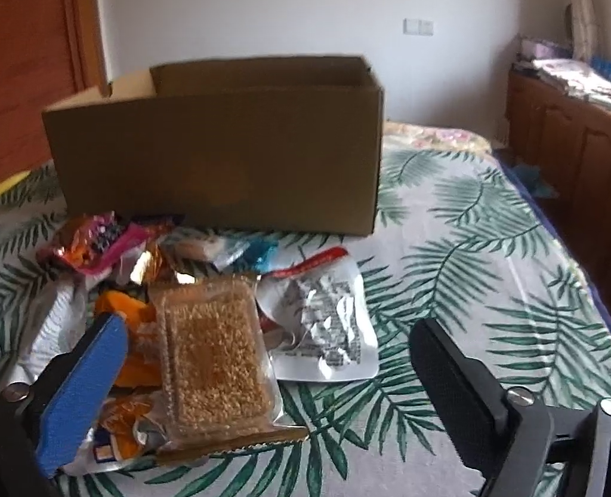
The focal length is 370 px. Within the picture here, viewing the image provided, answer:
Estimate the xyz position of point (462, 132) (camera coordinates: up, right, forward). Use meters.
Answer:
(0.433, 0.622, 1.295)

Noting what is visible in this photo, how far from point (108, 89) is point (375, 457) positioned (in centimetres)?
44.3

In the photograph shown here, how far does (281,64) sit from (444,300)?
0.356m

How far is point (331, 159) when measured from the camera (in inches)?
10.48

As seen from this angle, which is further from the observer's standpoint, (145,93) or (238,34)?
(238,34)

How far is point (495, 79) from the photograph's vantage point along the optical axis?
1.813 meters

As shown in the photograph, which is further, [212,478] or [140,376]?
[140,376]

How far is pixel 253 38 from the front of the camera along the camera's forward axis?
183.0 cm

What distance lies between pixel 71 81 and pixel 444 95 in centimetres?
192.2

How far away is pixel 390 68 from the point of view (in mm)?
1872

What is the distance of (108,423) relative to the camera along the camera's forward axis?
14.5 cm

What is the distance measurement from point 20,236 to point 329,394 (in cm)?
34.5

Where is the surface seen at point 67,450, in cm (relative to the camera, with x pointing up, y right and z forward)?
(-5.0, -5.4, 6.4)

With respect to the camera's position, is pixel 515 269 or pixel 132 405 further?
pixel 515 269

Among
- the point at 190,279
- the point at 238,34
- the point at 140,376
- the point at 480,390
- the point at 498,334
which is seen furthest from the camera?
the point at 238,34

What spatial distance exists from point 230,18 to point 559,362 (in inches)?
85.32

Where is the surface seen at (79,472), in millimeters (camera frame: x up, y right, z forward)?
(-111, -103, 127)

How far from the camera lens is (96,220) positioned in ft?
0.839

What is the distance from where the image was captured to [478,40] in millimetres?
1700

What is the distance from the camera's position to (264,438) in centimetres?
14.0

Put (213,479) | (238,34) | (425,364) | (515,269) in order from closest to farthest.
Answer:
1. (425,364)
2. (213,479)
3. (515,269)
4. (238,34)

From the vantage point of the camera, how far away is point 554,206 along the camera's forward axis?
141.6cm

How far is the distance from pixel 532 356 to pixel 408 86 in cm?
204.3
